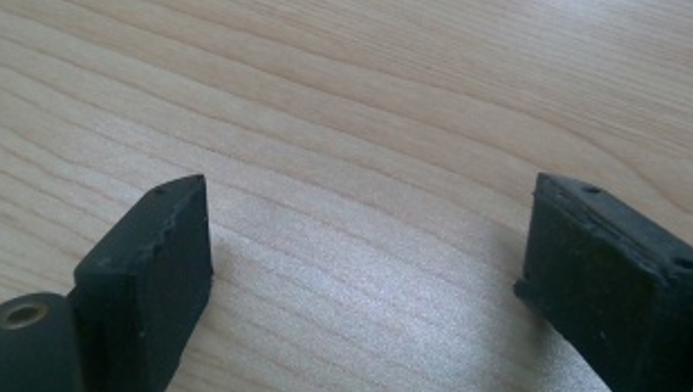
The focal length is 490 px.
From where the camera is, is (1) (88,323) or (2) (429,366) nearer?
(1) (88,323)

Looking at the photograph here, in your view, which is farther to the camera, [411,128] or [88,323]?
[411,128]

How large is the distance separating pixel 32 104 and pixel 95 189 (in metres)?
0.035

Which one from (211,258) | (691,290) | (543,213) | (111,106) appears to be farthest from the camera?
(111,106)

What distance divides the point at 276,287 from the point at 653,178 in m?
0.095

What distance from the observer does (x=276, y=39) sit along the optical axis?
14.0 cm

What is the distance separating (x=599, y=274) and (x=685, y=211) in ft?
0.206

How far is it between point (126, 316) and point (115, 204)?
0.198ft

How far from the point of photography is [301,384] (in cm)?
10.0

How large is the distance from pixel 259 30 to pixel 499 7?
0.073m

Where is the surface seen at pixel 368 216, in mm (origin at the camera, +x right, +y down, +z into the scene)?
(5, 5, 116)

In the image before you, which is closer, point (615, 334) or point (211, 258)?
point (615, 334)

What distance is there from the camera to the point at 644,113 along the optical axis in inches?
5.15

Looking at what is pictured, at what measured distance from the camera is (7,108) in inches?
5.01

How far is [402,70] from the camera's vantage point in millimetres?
136

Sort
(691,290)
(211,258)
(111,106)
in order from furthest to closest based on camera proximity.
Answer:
1. (111,106)
2. (211,258)
3. (691,290)

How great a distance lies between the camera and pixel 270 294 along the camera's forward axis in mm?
108

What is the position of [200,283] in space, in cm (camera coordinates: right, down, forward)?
(-2.8, 1.7, 9.4)

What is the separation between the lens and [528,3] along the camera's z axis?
149 millimetres

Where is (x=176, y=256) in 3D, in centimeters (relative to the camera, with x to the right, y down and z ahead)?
(-2.7, 0.9, 7.5)

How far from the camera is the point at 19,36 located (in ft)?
0.454

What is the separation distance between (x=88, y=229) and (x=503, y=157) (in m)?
0.103

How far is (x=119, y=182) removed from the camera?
119 mm
